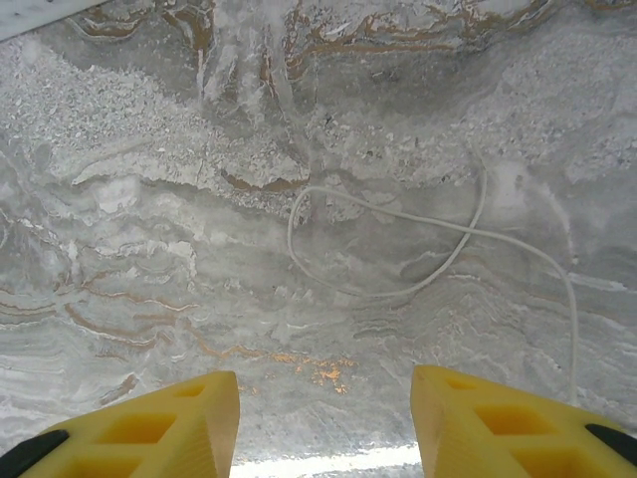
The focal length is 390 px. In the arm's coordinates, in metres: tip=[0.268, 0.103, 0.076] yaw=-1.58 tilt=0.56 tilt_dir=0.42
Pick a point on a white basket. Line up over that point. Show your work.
White basket: at (21, 20)
Going straight down, the gripper lands at: (364, 337)
Error right in the image ≈ -0.152 m
Error up in the image ≈ 0.145 m
Image right, in the arm's axes = (cos(yaw), sin(yaw)) = (cos(-1.58), sin(-1.58)) = (-0.009, -1.000)
Image up, in the arm's axes = (-sin(yaw), cos(yaw)) = (1.000, -0.009)
Move = error right × image right + error up × image up = -0.152 × (-0.009, -1.000) + 0.145 × (1.000, -0.009) = (0.146, 0.151) m
Target = tip + move = (0.268, 0.103) + (0.146, 0.151) = (0.414, 0.254) m
Length of the move = √(0.146² + 0.151²) = 0.210 m
Lined up already (within 0.02 m)? 0.210 ≥ 0.02, so no
